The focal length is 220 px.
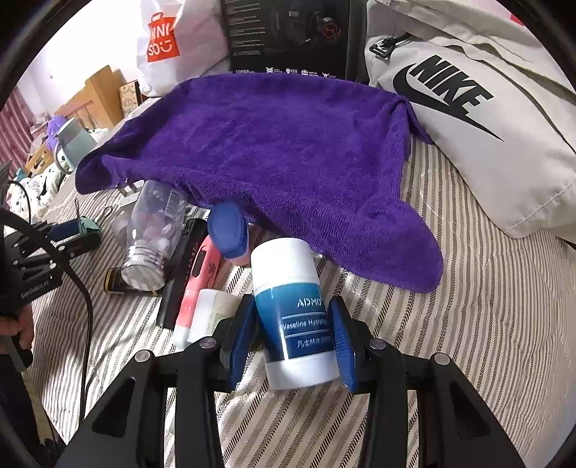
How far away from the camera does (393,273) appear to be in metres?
0.124

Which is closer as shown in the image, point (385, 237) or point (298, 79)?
point (385, 237)

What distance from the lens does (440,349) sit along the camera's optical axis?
0.109 m

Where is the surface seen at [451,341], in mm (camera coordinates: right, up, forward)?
(106, -65, 110)

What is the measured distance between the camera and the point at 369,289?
0.433 feet

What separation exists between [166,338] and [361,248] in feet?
0.447

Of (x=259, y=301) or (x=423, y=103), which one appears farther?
(x=423, y=103)

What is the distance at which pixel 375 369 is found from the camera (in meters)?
0.061

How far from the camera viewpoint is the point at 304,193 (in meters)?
0.166

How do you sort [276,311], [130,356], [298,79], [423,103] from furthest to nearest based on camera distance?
[298,79], [423,103], [130,356], [276,311]

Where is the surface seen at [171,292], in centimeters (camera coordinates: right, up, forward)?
(-7.5, -3.0, 12.0)

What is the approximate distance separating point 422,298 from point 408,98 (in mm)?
211

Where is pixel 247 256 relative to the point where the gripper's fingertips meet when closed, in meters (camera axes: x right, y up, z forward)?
(-0.029, 0.029, 0.001)

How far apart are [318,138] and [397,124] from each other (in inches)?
3.11

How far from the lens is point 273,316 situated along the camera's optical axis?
0.299ft

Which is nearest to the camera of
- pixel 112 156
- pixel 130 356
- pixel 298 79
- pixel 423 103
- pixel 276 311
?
pixel 276 311

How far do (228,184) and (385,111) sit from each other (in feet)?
0.605

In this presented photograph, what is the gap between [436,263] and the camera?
123mm

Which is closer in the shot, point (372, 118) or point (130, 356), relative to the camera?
point (130, 356)

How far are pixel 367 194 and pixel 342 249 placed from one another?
62mm

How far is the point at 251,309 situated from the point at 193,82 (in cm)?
36.8

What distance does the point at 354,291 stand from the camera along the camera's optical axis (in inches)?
5.21

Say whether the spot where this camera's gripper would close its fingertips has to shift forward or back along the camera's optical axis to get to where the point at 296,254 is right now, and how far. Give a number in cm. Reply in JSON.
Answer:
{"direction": "back", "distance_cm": 2.8}

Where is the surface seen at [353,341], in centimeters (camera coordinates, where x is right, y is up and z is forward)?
(2.2, -3.5, 7.2)

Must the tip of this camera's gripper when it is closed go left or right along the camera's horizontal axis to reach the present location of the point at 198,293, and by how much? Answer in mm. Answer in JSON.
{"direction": "left", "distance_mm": 57}

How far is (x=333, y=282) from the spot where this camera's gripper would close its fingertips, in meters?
0.028

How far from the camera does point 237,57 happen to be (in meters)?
0.277
